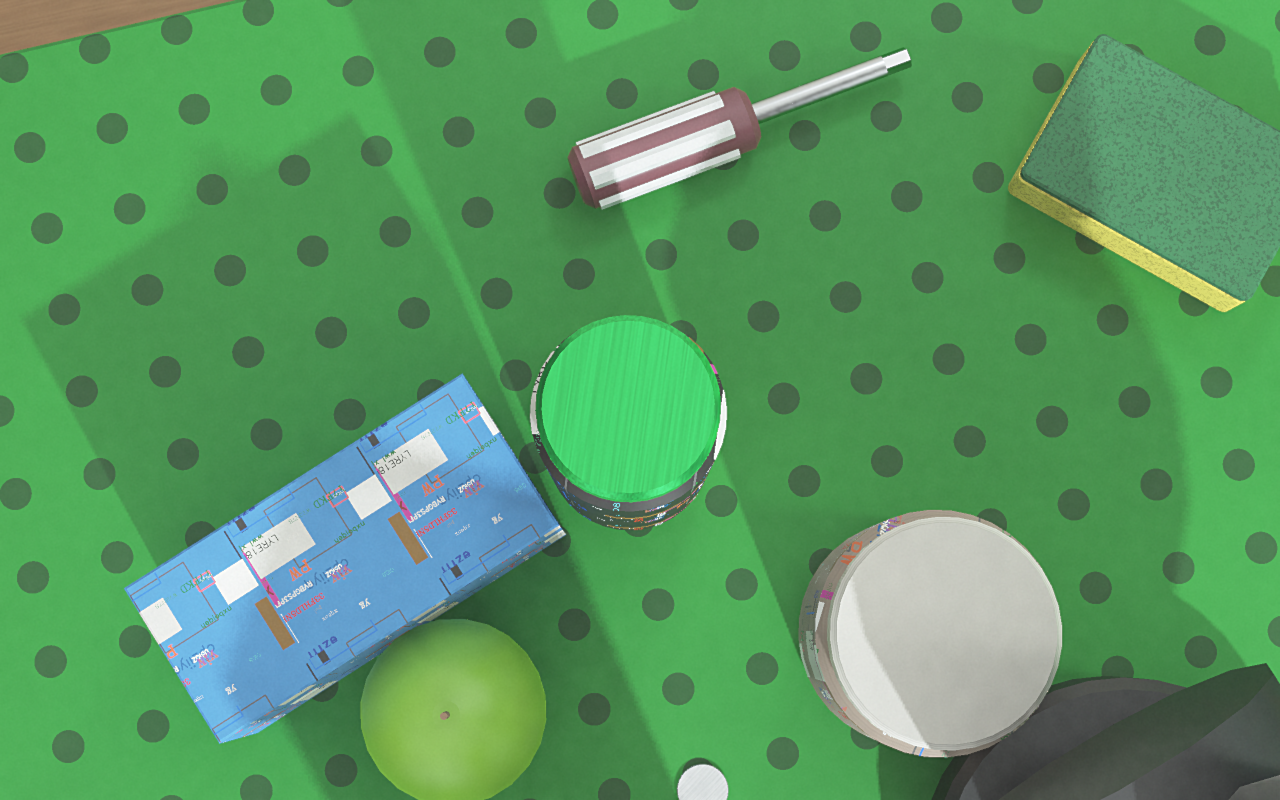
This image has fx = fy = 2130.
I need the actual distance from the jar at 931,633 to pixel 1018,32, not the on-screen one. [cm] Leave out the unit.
25.2
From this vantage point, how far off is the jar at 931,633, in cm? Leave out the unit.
68.4
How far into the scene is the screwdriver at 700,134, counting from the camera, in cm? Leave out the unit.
77.5
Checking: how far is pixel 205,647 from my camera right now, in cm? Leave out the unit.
70.8
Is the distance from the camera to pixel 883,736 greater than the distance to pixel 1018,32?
no
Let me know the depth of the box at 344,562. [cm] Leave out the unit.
71.1
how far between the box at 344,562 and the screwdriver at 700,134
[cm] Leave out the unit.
20.4
